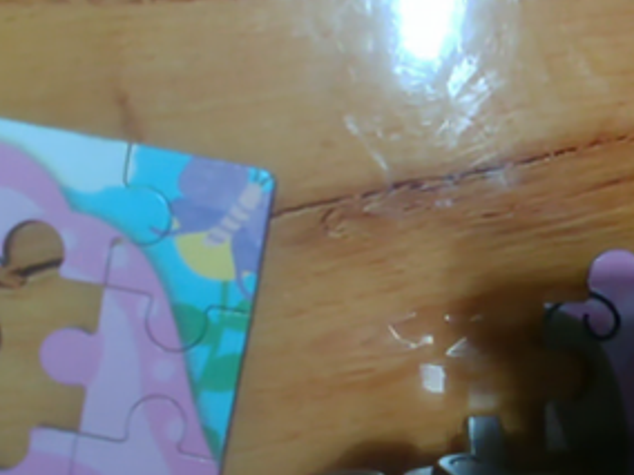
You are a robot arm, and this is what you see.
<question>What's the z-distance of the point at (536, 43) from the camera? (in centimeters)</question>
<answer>Approx. 20.2 cm.</answer>
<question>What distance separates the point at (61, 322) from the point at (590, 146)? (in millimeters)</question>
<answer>Approx. 115 mm.</answer>
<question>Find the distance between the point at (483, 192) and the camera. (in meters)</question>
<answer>Approx. 0.206 m.</answer>
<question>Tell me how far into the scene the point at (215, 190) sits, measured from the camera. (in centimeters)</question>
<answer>Approx. 21.1 cm.</answer>
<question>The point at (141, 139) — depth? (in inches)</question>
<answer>Approx. 8.4 in.</answer>
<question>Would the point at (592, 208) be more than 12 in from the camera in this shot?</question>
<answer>No.</answer>
